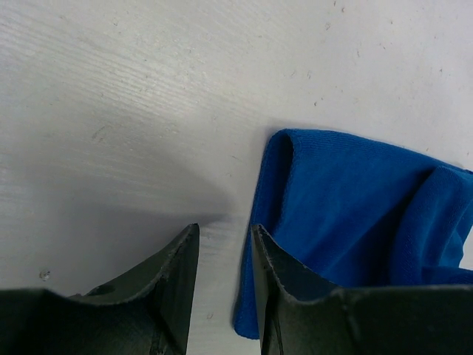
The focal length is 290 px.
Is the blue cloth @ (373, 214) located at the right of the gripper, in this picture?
yes
